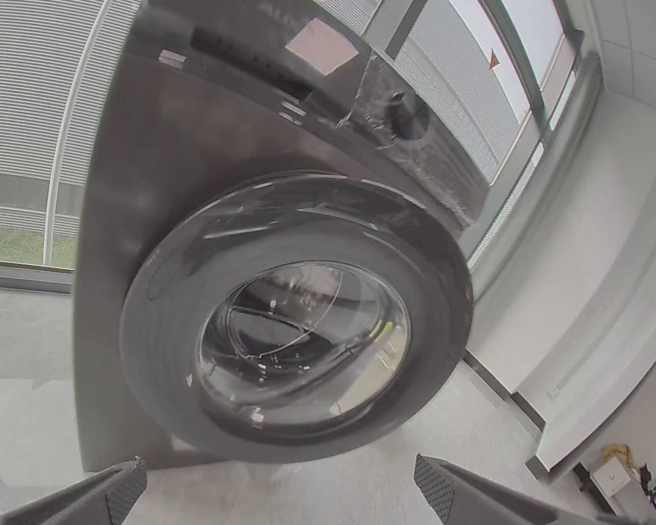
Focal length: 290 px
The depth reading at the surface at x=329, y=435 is 42.6 cm.
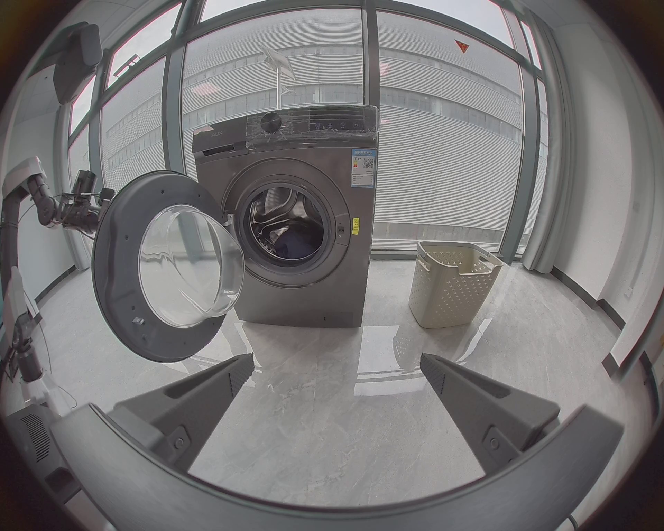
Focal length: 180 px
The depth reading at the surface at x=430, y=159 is 105.0 cm.
